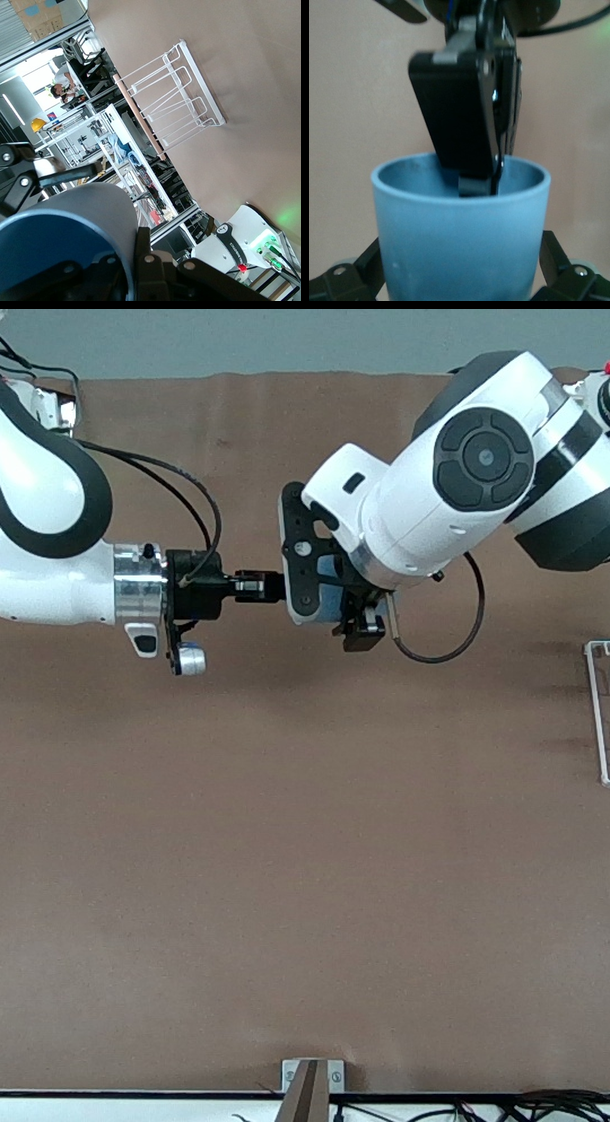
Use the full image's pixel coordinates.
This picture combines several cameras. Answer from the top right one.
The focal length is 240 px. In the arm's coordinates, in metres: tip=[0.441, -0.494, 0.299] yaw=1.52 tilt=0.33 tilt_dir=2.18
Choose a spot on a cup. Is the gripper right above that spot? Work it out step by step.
Cup: at (463, 238)
Spot straight below the gripper: (468, 245)
Error right in the image ≈ -0.018 m
Error up in the image ≈ 0.023 m
Image right, in the arm's axes = (cos(yaw), sin(yaw)) = (cos(1.52), sin(1.52)) = (0.051, 0.999)
Image up, in the arm's axes = (-sin(yaw), cos(yaw)) = (-0.999, 0.051)
Move = error right × image right + error up × image up = -0.018 × (0.051, 0.999) + 0.023 × (-0.999, 0.051) = (-0.024, -0.017) m
Goal = tip + move = (0.441, -0.494) + (-0.024, -0.017) = (0.417, -0.511) m
Length of the move = √((-0.024)² + (-0.017)²) = 0.029 m
Lined up (within 0.02 m)? 0.029 ≥ 0.02, so no
